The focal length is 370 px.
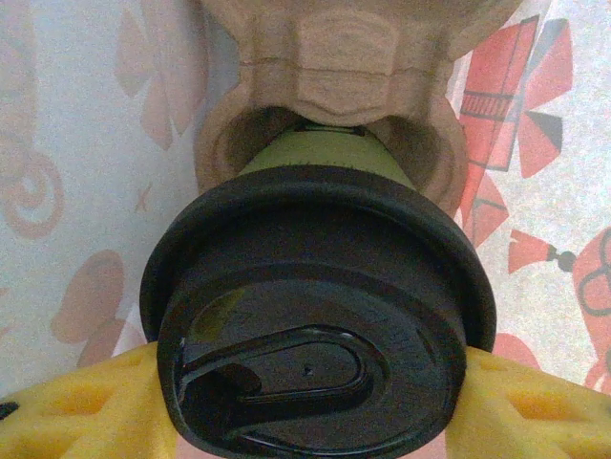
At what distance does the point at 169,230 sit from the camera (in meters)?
0.076

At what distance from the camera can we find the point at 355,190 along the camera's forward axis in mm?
69

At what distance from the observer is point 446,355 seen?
0.232 feet

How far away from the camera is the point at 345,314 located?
0.221 ft

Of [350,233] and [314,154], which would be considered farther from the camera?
[314,154]

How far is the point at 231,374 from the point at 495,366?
0.188ft

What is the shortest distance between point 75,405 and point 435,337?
0.227 ft

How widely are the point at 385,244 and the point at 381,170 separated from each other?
0.026 metres

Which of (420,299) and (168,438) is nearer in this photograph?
(420,299)

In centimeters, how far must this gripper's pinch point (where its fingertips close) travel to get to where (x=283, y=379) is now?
1.2

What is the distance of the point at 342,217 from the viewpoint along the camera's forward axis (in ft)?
0.232

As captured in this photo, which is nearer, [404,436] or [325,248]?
[325,248]

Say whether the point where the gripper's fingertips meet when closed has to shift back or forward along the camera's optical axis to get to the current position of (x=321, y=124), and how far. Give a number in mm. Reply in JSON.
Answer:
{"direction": "forward", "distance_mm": 46}

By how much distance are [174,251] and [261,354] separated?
0.027 m

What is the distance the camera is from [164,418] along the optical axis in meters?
0.086

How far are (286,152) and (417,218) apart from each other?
0.043 meters

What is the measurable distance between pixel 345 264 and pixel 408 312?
0.015 m

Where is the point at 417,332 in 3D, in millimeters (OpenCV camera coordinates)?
(20, 19, 67)

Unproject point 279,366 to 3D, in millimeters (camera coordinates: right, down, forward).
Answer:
(-6, 30, 80)

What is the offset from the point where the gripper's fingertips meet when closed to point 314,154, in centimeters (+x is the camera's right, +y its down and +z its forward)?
(0.1, -5.3, 0.3)

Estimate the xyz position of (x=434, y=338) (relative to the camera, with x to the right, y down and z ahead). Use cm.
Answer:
(2.4, 2.0, 6.8)

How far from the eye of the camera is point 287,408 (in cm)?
8.5

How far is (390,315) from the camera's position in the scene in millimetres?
66

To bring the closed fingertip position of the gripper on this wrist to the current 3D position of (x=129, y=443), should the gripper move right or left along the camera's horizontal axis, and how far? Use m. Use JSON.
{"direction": "left", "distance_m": 0.034}

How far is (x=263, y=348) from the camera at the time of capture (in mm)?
73
